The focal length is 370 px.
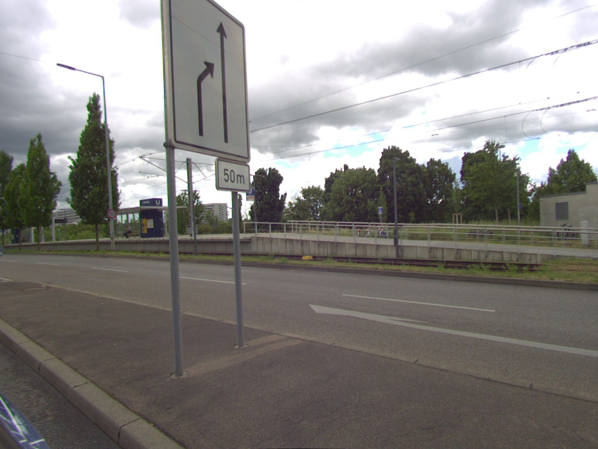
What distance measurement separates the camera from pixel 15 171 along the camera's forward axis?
132 feet

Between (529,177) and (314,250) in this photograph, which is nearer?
(314,250)

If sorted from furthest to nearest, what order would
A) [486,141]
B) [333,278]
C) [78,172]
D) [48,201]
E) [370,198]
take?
[370,198] → [48,201] → [486,141] → [78,172] → [333,278]

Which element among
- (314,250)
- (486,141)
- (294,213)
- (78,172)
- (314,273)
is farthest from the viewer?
(294,213)

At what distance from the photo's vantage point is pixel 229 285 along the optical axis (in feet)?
33.0

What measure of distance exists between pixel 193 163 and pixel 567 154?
39.9m

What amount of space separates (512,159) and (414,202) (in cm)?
1770

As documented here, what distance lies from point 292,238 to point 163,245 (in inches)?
517

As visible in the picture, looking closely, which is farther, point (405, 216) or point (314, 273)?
point (405, 216)

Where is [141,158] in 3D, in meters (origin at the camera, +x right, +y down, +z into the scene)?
(-11.82, -4.85, 28.08)

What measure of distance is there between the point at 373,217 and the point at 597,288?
3676 centimetres

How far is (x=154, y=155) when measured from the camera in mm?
26953

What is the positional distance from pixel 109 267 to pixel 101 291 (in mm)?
6950

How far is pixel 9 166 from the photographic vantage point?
39.6m

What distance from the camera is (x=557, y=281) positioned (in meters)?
8.46

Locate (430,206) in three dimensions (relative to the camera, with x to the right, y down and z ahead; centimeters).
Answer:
(1602, -213, 4528)

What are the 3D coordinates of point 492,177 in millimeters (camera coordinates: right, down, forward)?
(15353, -3607, 29470)

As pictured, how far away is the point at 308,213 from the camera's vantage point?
144ft

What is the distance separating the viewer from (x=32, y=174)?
32.2 meters

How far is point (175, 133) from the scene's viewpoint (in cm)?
332

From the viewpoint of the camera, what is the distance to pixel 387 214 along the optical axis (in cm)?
4398

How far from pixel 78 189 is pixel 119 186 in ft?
8.79

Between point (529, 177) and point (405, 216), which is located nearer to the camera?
point (529, 177)
